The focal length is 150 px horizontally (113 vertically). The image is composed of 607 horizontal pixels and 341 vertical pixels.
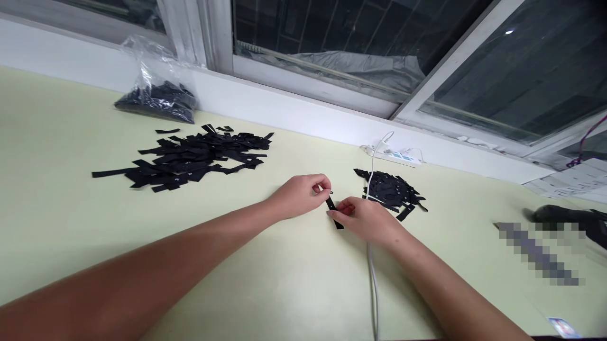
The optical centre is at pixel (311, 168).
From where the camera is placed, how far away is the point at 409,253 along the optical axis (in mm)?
192

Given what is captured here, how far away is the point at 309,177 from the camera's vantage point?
0.26 meters

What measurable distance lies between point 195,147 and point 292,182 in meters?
0.24

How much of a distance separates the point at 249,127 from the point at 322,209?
0.41m

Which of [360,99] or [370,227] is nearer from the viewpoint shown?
[370,227]

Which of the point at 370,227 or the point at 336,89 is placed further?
the point at 336,89

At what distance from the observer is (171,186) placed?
0.26m

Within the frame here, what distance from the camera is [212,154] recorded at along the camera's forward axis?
0.34m

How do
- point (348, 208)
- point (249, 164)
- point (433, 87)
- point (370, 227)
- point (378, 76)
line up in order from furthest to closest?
point (378, 76)
point (433, 87)
point (249, 164)
point (348, 208)
point (370, 227)

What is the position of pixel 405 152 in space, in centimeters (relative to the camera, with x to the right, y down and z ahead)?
(38.5, -8.8, 62.4)

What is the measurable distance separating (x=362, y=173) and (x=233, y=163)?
352mm

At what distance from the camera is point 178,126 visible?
410 mm

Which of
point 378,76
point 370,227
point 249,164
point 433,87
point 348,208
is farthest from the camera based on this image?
point 378,76

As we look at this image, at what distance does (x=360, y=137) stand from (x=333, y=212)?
447 mm

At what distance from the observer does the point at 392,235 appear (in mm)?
209

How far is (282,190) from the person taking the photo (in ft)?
0.85

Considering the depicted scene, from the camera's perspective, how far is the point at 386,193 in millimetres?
398

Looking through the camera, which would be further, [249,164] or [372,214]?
[249,164]

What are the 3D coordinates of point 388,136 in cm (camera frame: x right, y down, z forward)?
(27.4, -15.4, 54.4)

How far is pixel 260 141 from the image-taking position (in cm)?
44.6

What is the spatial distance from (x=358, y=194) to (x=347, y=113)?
38.5 centimetres

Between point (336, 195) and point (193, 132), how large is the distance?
431 millimetres

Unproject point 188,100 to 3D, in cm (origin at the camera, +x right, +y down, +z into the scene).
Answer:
(-35.9, -26.4, 44.1)
